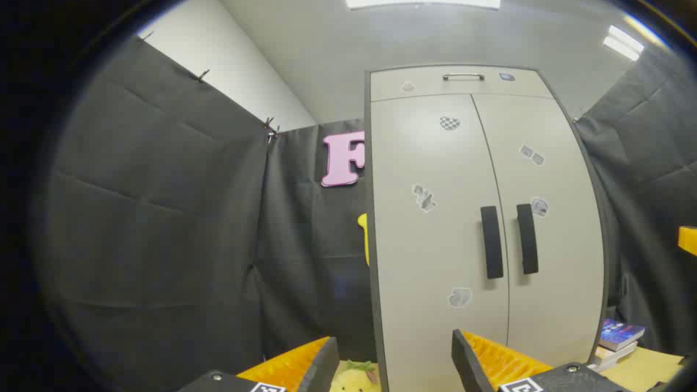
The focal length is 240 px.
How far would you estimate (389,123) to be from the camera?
21.84 inches

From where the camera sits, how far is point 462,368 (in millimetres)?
87

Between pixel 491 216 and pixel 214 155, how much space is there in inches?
43.43

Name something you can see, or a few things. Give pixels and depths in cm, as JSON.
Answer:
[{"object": "double-door shoe cabinet", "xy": [489, 232], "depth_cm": 36.4}, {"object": "plush toy", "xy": [356, 390], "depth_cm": 44.3}]

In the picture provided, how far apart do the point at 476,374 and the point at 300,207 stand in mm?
1187

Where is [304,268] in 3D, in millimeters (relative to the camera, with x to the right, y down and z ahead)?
(-231, 401, 1100)

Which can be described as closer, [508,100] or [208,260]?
[508,100]

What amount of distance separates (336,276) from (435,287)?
741 millimetres

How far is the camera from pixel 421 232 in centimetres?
44.3

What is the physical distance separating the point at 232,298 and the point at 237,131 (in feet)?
3.068

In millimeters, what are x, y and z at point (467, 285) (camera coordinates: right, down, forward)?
(227, 195, 376)

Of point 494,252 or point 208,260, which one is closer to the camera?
point 494,252

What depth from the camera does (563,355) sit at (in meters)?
0.228

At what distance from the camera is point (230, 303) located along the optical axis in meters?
0.863

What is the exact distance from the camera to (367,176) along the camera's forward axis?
0.523 m

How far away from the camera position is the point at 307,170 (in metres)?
1.280

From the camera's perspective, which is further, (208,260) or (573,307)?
(208,260)

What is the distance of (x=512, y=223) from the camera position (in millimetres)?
381
